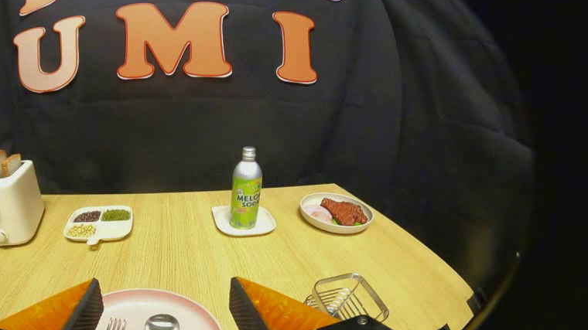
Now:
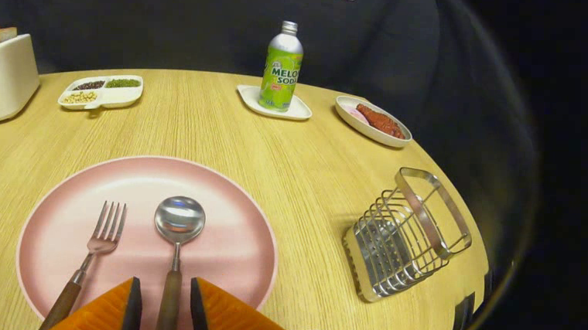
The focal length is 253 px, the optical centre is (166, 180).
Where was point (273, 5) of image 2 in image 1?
[240, 112]
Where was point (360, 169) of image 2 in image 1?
[315, 268]
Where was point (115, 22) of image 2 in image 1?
[105, 146]
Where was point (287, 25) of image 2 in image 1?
[246, 152]
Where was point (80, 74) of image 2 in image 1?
[78, 200]
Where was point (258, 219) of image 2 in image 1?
[215, 329]
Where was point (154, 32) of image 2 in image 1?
[139, 154]
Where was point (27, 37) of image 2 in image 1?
[30, 164]
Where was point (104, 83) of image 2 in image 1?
[100, 215]
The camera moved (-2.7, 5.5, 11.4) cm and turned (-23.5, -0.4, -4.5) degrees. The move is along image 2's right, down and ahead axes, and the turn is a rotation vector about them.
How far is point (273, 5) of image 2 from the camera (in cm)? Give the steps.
In image 1: (240, 112)
Lens distortion: too large to triangulate
Estimated depth ≈ 46.9 cm
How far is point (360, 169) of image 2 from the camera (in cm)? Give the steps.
In image 1: (315, 268)
Lens distortion: too large to triangulate
Estimated depth ≈ 28.9 cm
